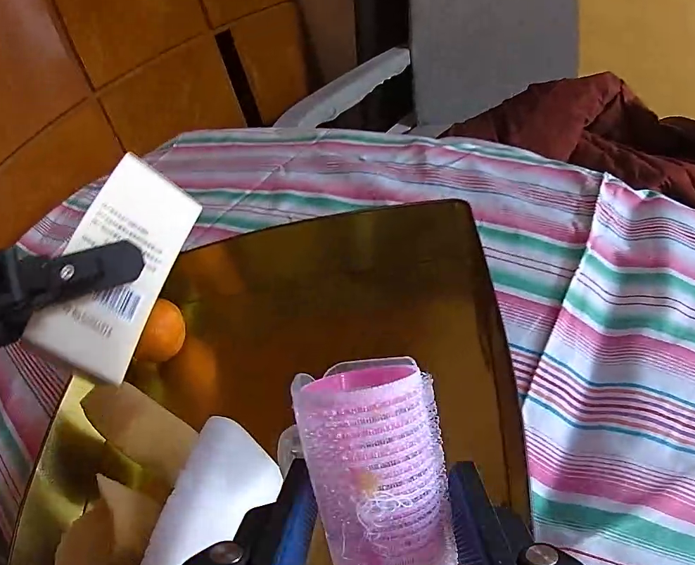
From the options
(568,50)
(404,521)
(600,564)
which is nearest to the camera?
(404,521)

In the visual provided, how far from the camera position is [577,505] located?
6.54 inches

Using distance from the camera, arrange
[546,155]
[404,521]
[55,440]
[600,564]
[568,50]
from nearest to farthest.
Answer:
[404,521]
[600,564]
[55,440]
[546,155]
[568,50]

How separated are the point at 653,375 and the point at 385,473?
200 millimetres

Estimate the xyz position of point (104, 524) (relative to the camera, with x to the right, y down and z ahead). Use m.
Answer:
(-0.120, 0.108, 0.159)

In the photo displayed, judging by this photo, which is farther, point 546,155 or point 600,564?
point 546,155

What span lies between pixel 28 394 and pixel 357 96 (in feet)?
2.383

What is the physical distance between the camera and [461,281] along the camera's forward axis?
0.284 meters

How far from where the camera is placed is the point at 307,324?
0.971ft

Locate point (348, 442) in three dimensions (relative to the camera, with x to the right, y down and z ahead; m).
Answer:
(0.000, 0.035, 0.091)

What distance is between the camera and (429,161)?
41.9 cm

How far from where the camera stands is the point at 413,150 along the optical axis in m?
0.445

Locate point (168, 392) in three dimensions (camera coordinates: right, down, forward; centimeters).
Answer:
(-13.0, 7.5, 28.6)

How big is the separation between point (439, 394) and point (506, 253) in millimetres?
126

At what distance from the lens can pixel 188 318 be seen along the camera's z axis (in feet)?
1.113

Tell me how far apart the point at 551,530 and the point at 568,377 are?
0.090 metres

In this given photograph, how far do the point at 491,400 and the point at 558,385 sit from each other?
0.041m

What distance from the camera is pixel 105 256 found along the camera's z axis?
160 mm

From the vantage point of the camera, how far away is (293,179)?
471 millimetres

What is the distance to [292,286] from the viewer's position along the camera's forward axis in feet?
1.078

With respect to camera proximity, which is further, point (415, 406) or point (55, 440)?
point (55, 440)

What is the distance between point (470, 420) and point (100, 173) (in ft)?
3.141
